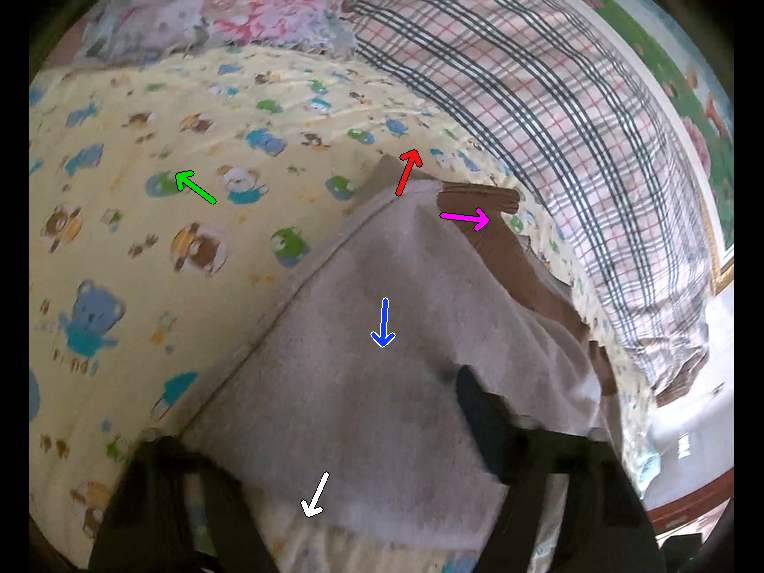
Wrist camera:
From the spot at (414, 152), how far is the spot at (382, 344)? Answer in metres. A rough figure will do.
The estimated distance from the spot at (382, 344) to the spot at (414, 152) is 0.22 meters.
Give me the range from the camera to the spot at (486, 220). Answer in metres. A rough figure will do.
The spot at (486, 220) is at a depth of 0.23 meters.
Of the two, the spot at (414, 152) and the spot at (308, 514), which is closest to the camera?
Between the spot at (414, 152) and the spot at (308, 514), the lens is nearest to the spot at (308, 514).
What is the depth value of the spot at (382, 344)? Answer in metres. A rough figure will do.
Looking through the camera, the spot at (382, 344) is about 0.11 meters away.
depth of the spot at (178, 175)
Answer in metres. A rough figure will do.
From the lens, the spot at (178, 175) is about 0.12 meters away.
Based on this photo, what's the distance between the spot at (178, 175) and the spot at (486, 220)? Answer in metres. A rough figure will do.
The spot at (178, 175) and the spot at (486, 220) are 0.24 meters apart.
